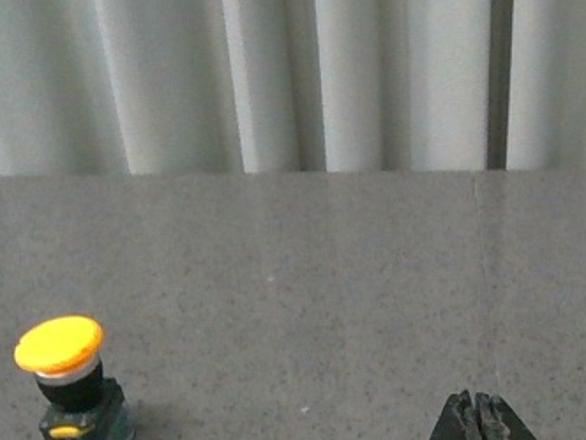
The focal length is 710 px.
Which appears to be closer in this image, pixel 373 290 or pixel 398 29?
pixel 373 290

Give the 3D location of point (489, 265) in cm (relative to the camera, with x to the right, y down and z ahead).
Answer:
(14.5, 3.4, 50.3)

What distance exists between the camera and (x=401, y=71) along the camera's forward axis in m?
0.672

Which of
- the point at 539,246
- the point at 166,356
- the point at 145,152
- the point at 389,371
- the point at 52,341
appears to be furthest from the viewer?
the point at 145,152

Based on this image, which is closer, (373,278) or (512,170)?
(373,278)

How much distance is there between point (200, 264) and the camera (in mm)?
548

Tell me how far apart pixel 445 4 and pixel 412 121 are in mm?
119

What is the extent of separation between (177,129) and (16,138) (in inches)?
6.30

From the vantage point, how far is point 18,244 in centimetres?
60.6

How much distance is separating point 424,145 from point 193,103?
234mm

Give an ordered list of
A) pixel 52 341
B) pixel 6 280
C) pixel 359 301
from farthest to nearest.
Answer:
pixel 6 280 → pixel 359 301 → pixel 52 341

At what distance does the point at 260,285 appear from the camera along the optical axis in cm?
51.3

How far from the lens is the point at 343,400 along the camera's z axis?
1.294ft

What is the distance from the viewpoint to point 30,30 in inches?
28.08

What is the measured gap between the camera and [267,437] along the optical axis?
0.375 m

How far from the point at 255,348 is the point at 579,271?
9.35 inches

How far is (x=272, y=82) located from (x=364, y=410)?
1.283 feet

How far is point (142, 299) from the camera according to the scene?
512 mm

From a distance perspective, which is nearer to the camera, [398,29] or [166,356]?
[166,356]

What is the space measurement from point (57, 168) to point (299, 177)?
0.883ft

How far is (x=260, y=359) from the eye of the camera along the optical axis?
17.11 inches

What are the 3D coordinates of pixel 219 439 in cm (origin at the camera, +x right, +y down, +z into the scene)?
(-3.8, 11.7, 37.8)

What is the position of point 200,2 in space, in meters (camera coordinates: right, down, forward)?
(-0.085, -0.204, 0.693)
